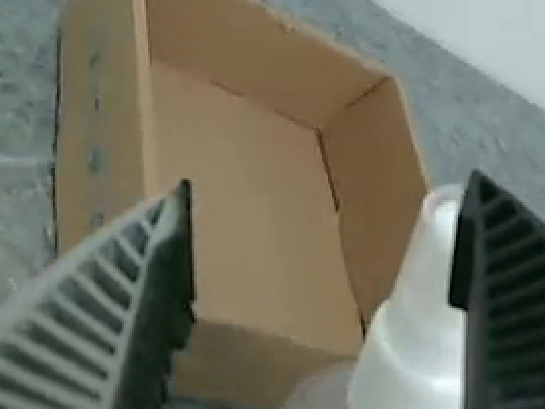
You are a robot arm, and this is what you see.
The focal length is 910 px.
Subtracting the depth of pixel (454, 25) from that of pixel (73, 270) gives -21.4 in.
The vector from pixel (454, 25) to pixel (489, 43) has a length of 1.4 in.
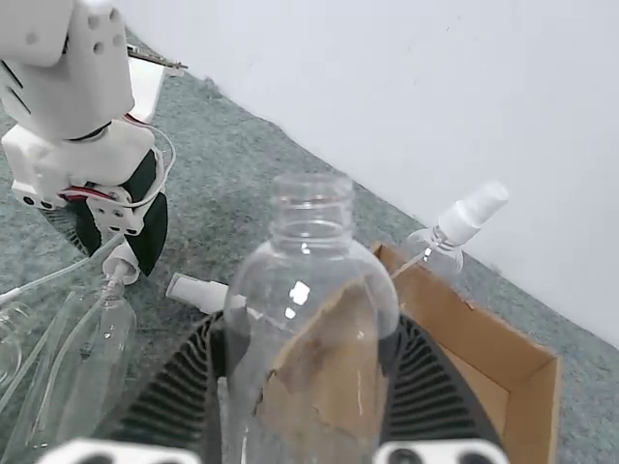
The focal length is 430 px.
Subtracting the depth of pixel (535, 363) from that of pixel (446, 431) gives -9.4 in.
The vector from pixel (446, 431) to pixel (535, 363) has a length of 11.0 in.
